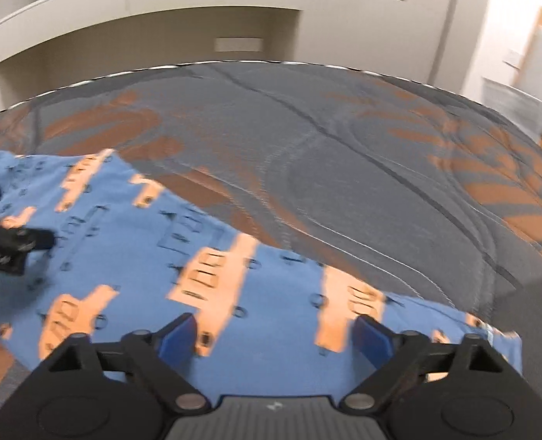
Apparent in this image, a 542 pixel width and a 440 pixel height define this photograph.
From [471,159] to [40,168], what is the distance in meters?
0.65

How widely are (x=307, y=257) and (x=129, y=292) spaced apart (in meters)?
0.13

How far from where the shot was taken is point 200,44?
142.3 cm

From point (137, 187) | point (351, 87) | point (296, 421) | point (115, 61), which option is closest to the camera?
point (296, 421)

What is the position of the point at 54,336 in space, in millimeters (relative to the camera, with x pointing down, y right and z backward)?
(75, -149, -142)

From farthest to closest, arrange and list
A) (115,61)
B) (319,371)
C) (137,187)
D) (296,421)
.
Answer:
1. (115,61)
2. (137,187)
3. (319,371)
4. (296,421)

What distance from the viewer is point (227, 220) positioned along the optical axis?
9.92 inches

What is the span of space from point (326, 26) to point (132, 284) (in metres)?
1.25

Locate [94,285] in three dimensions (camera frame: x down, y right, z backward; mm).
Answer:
(45, -129, -177)

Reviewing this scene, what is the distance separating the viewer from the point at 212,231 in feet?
0.73

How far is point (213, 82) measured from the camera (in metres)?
0.52

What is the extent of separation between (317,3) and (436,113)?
77.5 cm

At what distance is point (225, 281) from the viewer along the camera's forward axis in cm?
18.9

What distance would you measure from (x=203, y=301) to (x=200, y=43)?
66.68 inches

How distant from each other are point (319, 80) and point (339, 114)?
0.19 meters

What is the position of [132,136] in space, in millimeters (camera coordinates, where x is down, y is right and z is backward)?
(-120, -191, -355)

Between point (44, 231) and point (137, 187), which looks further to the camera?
point (137, 187)

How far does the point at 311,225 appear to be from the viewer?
0.26 metres

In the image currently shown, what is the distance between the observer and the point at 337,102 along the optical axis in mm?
493

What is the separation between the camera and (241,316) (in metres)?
0.17

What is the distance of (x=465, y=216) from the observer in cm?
29.3

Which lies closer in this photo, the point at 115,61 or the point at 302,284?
the point at 302,284

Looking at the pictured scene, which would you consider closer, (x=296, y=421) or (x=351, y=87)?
(x=296, y=421)
